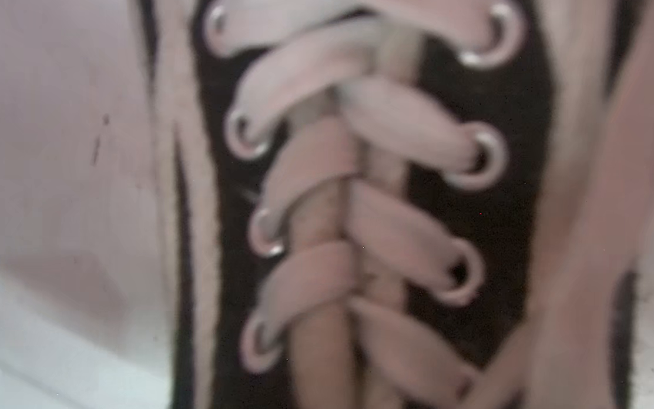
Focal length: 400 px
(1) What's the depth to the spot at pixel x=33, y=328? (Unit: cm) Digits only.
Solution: 18.3
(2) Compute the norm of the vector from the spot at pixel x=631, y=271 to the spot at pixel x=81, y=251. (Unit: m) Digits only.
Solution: 0.178
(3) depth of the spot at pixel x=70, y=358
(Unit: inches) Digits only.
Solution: 7.1
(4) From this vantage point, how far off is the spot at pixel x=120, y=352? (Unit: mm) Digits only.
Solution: 169
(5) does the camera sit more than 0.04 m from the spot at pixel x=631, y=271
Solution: Yes
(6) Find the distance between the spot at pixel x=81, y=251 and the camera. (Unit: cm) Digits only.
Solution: 16.0
